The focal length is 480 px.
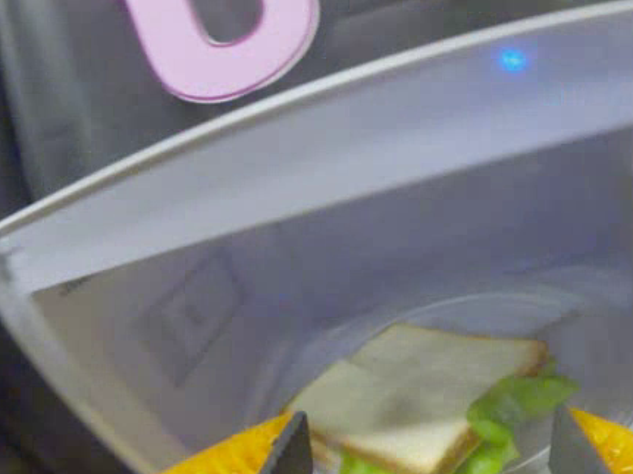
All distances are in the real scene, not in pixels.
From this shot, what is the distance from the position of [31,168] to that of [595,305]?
2.356 feet

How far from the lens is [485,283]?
1.248 feet

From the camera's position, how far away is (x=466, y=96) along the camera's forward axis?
0.103 m

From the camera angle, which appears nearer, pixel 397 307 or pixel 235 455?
pixel 235 455

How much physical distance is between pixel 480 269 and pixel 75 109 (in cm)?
56.0

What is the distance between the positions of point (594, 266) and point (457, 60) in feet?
1.026

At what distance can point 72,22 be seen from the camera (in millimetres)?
534

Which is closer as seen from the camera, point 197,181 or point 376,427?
point 197,181

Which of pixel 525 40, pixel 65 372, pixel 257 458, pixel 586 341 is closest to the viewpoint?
pixel 525 40

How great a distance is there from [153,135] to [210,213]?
1.673 feet

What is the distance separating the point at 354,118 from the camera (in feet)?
0.365

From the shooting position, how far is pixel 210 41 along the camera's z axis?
1.782 feet

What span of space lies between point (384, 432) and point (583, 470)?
0.135 metres

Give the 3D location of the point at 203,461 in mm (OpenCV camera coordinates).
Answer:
(-33, 66, 110)

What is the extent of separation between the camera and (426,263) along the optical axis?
0.410m

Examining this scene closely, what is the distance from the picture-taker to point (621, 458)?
0.087m

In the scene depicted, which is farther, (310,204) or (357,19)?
(357,19)

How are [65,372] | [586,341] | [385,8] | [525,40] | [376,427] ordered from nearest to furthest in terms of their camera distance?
[525,40] → [65,372] → [376,427] → [586,341] → [385,8]

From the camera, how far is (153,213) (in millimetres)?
134

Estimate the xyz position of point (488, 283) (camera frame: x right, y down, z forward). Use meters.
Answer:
(0.144, 0.046, 0.378)

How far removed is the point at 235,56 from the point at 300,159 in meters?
0.497

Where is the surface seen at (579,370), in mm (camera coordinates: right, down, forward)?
(156, 96, 246)

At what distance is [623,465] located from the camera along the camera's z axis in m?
0.083
